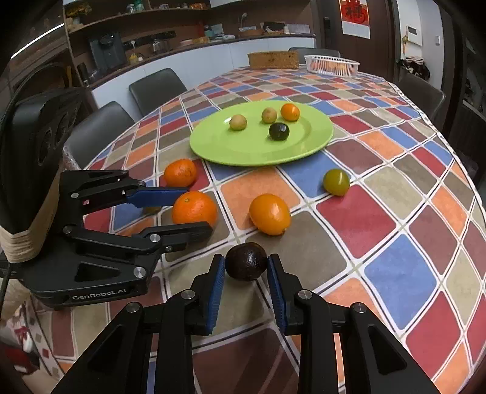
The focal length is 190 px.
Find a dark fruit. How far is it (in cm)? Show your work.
Pixel: (246, 266)
Endpoints: (245, 281), (246, 242)
Size in the image = √((246 - 245)² + (281 - 242)²) = 39 px
Actual size ≈ 2.5 cm
Distance = focal length · actual size / size in the image = 190 · 2.5 / 39 = 12.2 cm
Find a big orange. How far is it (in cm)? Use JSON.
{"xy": [194, 210], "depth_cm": 14.3}
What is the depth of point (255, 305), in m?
0.125
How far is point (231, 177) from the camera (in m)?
0.218
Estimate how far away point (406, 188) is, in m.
0.167
